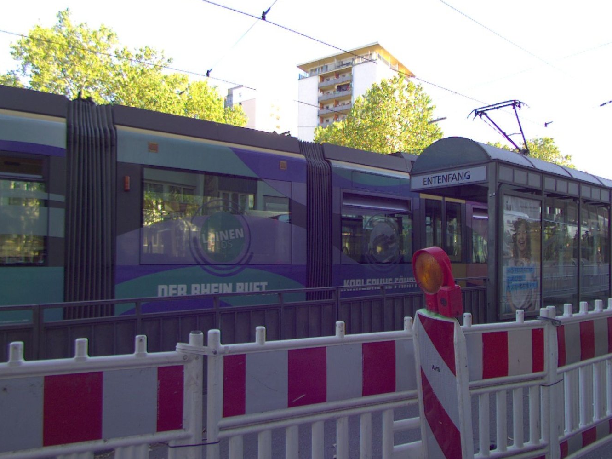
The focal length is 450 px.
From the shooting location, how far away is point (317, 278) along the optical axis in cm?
742

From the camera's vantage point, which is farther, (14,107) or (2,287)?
(14,107)

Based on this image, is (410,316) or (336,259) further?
(336,259)

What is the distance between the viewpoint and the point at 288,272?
718 cm

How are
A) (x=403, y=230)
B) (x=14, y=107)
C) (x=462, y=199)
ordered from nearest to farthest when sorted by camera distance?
(x=14, y=107) < (x=403, y=230) < (x=462, y=199)

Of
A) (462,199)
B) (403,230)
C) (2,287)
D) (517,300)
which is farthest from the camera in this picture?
(462,199)

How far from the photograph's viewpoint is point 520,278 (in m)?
7.16

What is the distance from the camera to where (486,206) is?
6.73m

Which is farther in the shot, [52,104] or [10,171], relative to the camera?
[52,104]

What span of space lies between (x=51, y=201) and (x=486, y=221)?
5.84m

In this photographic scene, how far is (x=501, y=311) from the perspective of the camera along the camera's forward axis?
6.78 metres

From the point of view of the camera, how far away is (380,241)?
845cm

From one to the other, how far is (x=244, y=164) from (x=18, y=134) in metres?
2.84

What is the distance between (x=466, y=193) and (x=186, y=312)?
556 centimetres

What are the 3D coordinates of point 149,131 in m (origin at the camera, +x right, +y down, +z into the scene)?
(-2.07, -1.23, 5.98)

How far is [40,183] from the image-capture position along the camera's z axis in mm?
5296

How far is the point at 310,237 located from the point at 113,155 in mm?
3178

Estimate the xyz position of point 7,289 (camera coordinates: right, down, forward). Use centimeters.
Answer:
(-333, 64, 501)

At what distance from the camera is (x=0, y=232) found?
500 cm

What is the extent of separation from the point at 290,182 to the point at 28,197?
3627 millimetres

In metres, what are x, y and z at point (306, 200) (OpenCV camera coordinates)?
(0.01, -0.45, 7.44)

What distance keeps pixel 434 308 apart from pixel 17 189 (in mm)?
5262

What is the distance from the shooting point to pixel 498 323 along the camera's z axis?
6.73m
